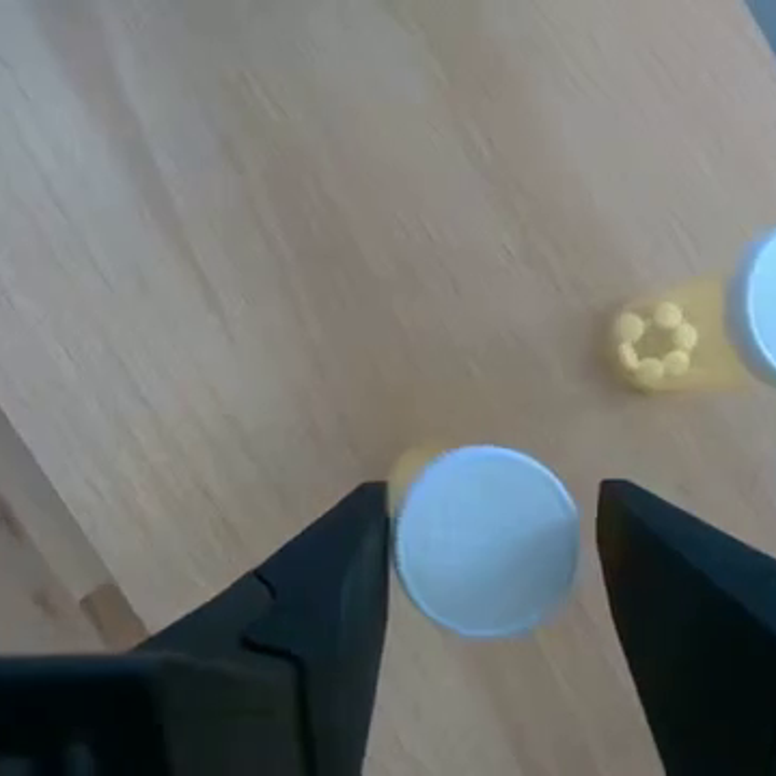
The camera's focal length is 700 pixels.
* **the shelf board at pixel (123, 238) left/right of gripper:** left
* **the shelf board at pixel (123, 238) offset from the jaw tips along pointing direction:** 5.6 centimeters
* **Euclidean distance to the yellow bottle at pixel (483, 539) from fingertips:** 1.5 centimeters
